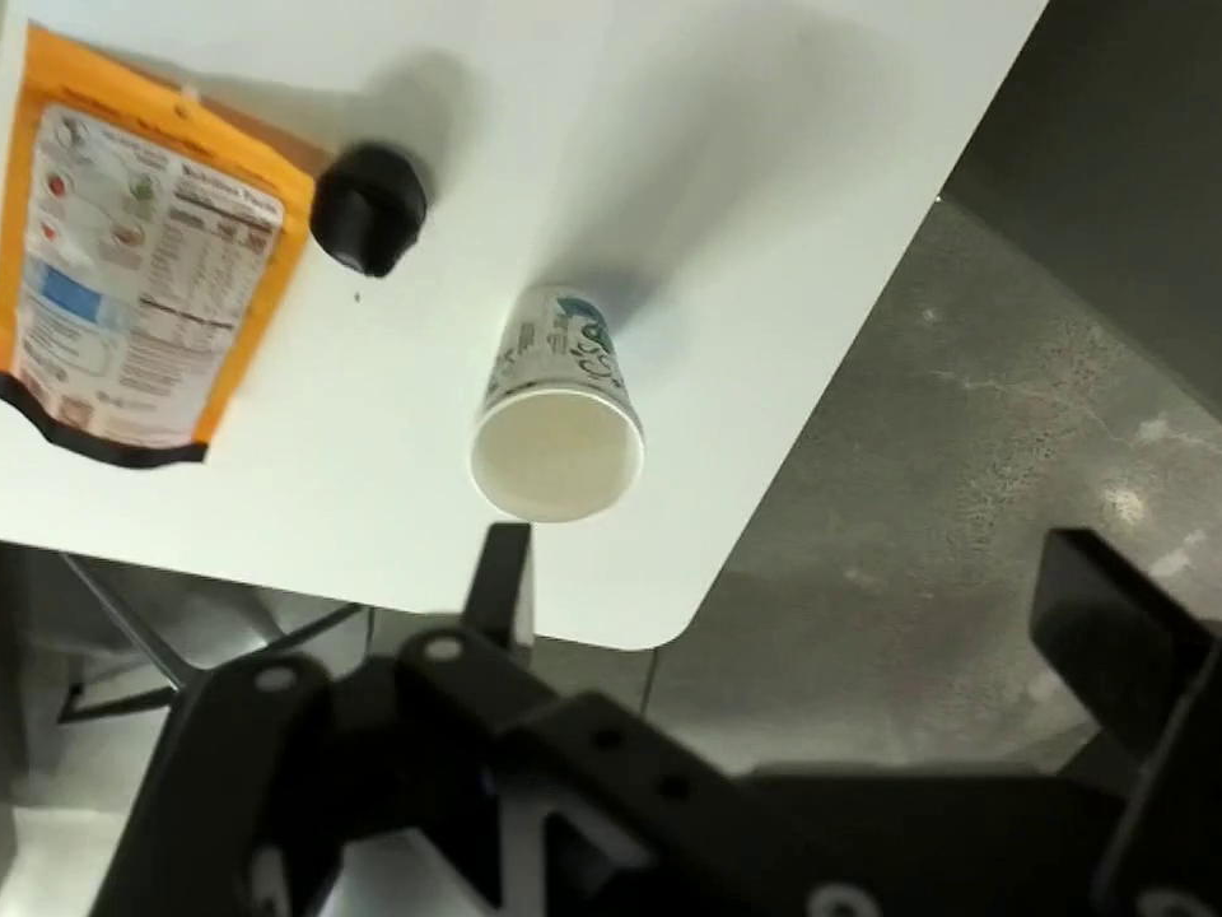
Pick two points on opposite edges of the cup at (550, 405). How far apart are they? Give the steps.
Actual span ≈ 7.9 cm
Edges: (487, 386), (643, 433)
Apparent span = √((643 - 487)² + (433 - 386)²) = 163 px
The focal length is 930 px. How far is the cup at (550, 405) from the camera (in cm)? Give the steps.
Depth = focal length × actual span / apparent span = 930 × 7.9 / 163 = 45.1 cm
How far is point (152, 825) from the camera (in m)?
0.09
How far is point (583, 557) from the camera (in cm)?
66.9
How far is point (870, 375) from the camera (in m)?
1.49
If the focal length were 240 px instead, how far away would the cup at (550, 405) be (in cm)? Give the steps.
Depth = focal length × actual span / apparent span = 240 × 7.9 / 163 = 11.6 cm
